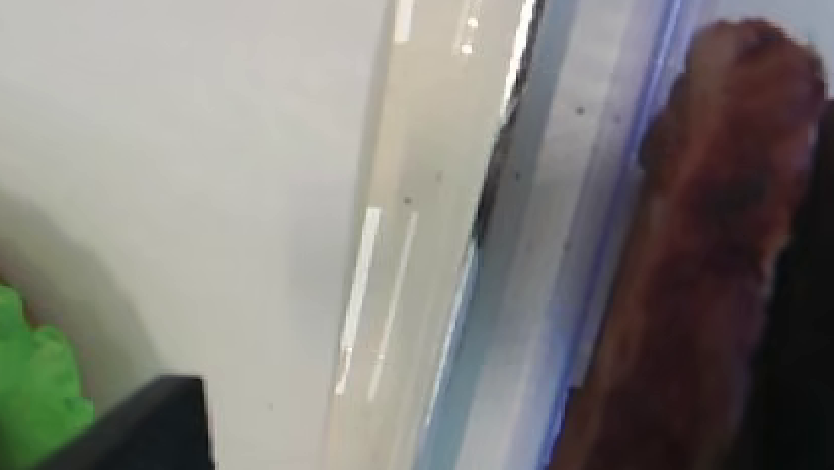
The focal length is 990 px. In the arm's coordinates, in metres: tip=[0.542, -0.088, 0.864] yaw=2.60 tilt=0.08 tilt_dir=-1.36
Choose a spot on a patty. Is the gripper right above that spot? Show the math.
Patty: pixel (652, 420)
Spot straight below the gripper: (506, 240)
Gap right in the picture ≈ 0.018 m
Gap up in the picture ≈ 0.012 m, after correcting for the viewing angle (in raw pixels, the point is below the landing spot)
Picture right, in the arm's axes = (cos(yaw), sin(yaw)) = (cos(2.60), sin(2.60)) = (-0.857, 0.516)
Picture up, in the arm's axes = (-sin(yaw), cos(yaw)) = (-0.516, -0.857)
Move = gap right × picture right + gap up × picture up = 0.018 × (-0.857, 0.516) + 0.012 × (-0.516, -0.857) = (-0.022, -0.001) m
Goal = tip + move = (0.542, -0.088) + (-0.022, -0.001) = (0.520, -0.089) m
Distance to move = √((-0.022)² + (-0.001)²) = 0.022 m
Lined up (within 0.02 m)? 0.022 ≥ 0.02, so no
